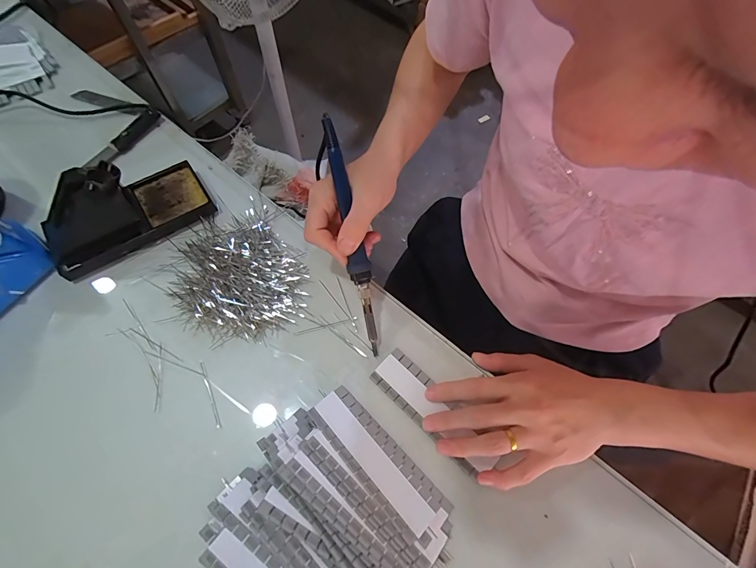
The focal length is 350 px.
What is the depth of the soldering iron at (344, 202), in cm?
32.0
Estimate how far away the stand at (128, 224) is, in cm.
35.9
